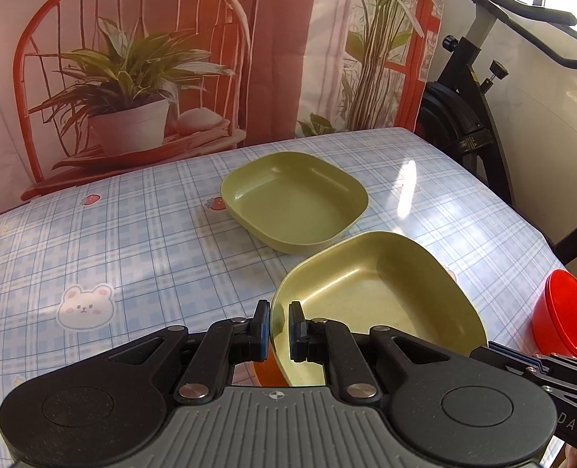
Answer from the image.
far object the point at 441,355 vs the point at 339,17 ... point at 339,17
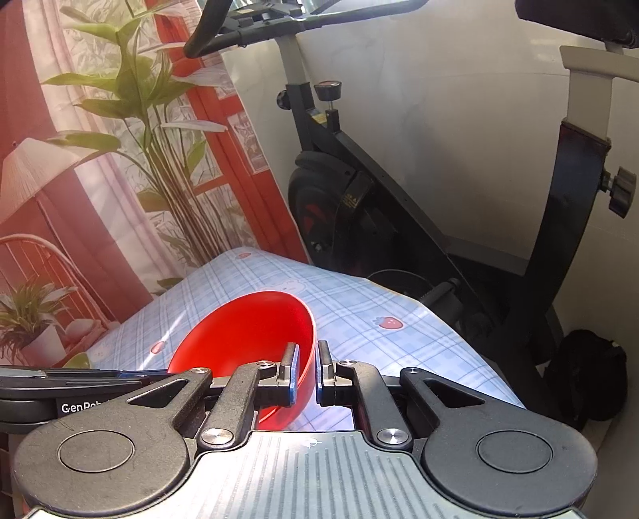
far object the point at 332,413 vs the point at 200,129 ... point at 200,129
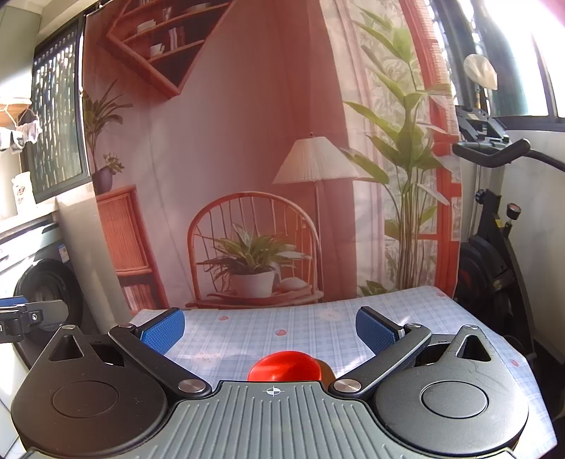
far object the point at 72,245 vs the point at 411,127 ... point at 72,245
